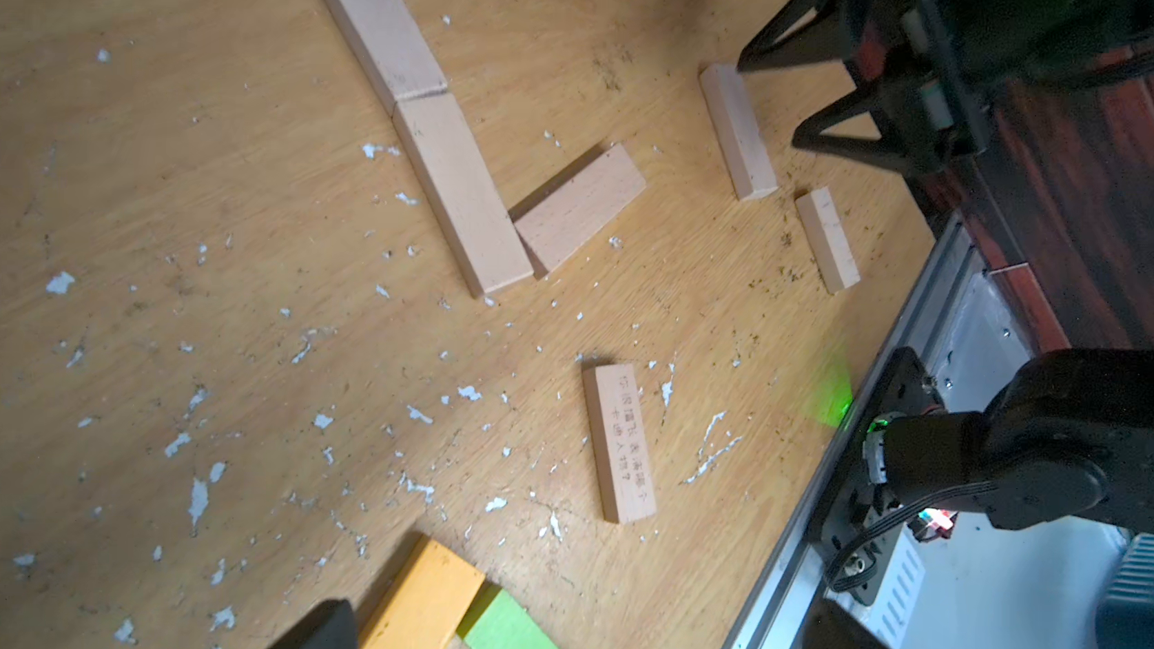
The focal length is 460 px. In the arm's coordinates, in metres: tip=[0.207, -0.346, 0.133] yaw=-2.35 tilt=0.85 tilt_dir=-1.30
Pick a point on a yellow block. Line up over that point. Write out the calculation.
Yellow block: pixel (415, 634)
Spot straight below the gripper: (437, 555)
Gap right in the picture ≈ -0.006 m
Gap up in the picture ≈ -0.027 m
Picture right, in the arm's axes = (cos(yaw), sin(yaw)) = (cos(-2.35), sin(-2.35)) = (-0.703, -0.711)
Picture up, in the arm's axes = (-sin(yaw), cos(yaw)) = (0.711, -0.703)
Move = gap right × picture right + gap up × picture up = -0.006 × (-0.703, -0.711) + (-0.027) × (0.711, -0.703) = (-0.015, 0.023) m
Target = tip + move = (0.207, -0.346) + (-0.015, 0.023) = (0.192, -0.323) m
Length of the move = √((-0.015)² + 0.023²) = 0.027 m
Already lined up (within 0.02 m)? 0.027 ≥ 0.02, so no
